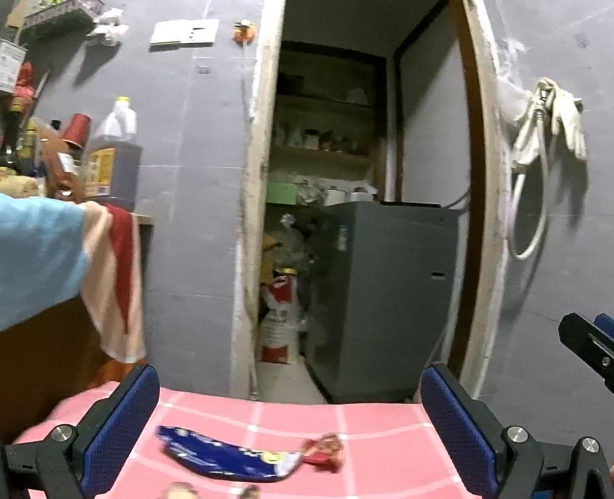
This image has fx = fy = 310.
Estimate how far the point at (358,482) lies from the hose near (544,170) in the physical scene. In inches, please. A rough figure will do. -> 34 in
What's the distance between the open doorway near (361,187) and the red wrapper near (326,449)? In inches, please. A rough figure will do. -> 77 in
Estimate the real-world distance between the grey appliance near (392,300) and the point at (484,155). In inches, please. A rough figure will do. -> 25 in
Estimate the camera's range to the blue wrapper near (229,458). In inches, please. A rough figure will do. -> 10 in
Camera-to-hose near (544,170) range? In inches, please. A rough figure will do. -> 26 in
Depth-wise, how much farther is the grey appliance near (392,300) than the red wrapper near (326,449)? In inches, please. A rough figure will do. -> 36 in
